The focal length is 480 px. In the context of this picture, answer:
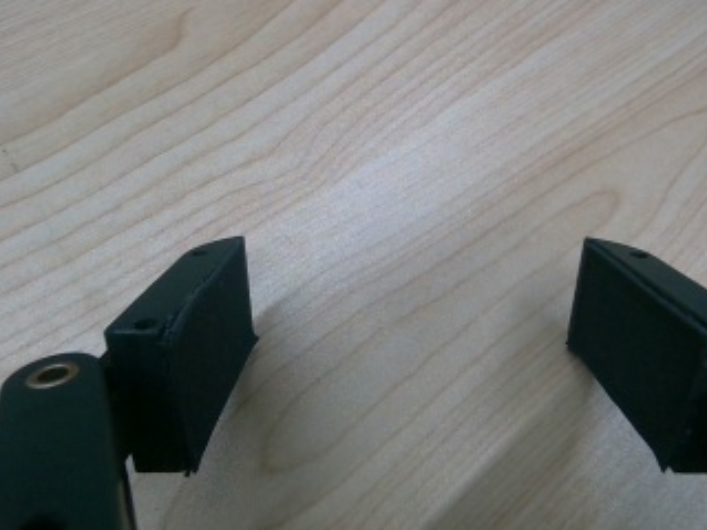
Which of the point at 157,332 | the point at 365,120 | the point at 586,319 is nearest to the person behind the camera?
the point at 157,332

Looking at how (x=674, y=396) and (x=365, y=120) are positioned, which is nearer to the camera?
(x=674, y=396)

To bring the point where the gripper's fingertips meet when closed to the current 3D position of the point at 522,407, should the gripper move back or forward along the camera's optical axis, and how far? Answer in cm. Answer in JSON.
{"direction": "back", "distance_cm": 1.7}

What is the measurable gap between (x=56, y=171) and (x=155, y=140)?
0.026 meters

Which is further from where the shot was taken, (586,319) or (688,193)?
(688,193)

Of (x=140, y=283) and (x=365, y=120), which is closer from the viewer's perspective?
(x=140, y=283)

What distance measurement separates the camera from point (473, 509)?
0.286 feet

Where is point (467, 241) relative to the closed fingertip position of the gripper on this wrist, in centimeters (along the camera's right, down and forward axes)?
(1.2, -1.2, 0.1)

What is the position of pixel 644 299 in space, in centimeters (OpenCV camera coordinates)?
(4.5, 0.5, 7.2)

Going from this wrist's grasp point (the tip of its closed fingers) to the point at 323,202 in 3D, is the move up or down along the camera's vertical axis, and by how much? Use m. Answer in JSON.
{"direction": "up", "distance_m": 0.022}

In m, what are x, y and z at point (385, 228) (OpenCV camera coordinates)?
(0.008, -0.009, 0.115)

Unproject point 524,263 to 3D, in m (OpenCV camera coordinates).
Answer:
(0.040, 0.000, 0.109)

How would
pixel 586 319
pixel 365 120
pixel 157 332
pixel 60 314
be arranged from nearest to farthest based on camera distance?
1. pixel 157 332
2. pixel 586 319
3. pixel 60 314
4. pixel 365 120

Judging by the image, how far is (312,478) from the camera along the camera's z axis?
90 millimetres

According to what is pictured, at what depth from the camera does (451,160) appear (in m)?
0.124

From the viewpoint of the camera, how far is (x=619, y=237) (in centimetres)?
11.2

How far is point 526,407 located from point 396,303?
34mm

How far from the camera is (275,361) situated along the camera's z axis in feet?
0.332

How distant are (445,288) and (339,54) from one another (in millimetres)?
81

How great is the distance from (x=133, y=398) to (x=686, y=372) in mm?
76

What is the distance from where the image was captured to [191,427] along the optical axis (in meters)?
0.069

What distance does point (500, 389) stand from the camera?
97 mm

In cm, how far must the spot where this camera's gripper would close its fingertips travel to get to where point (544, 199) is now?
4.0

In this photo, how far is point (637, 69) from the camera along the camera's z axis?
0.450 ft

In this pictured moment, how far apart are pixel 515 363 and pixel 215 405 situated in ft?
0.198

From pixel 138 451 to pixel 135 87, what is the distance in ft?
0.360

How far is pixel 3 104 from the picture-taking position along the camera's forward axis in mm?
138
